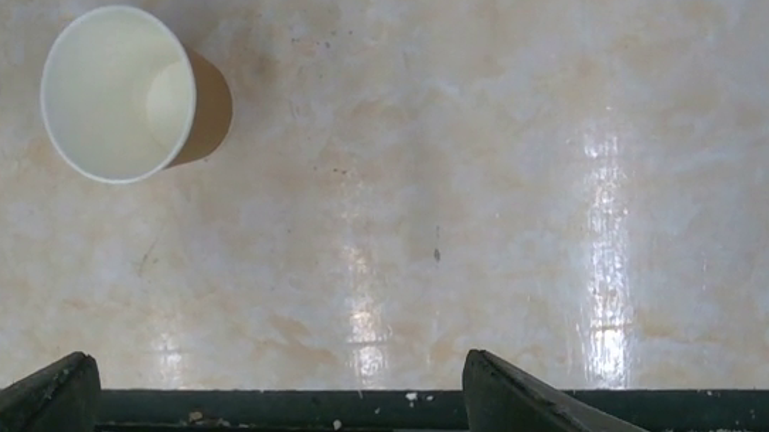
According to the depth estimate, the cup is 40.0 centimetres from the camera.
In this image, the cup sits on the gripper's left.
